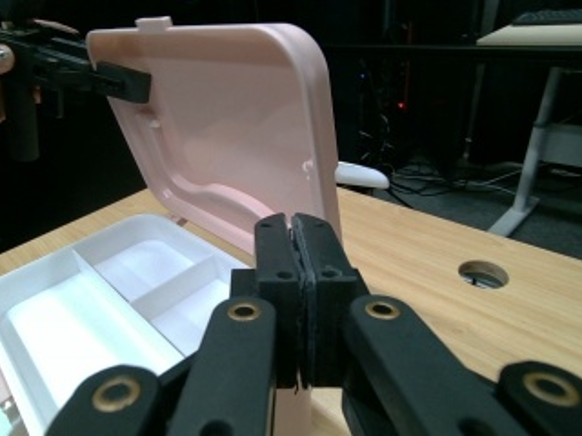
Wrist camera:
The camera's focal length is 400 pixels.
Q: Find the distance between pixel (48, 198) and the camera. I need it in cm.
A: 115.3 cm
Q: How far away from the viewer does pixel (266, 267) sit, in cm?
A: 8.1 cm
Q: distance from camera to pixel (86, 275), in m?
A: 0.316 m
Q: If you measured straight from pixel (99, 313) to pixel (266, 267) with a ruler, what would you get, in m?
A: 0.258 m
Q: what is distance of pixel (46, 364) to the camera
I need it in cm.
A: 24.9 cm
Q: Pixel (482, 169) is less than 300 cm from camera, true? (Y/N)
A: Y
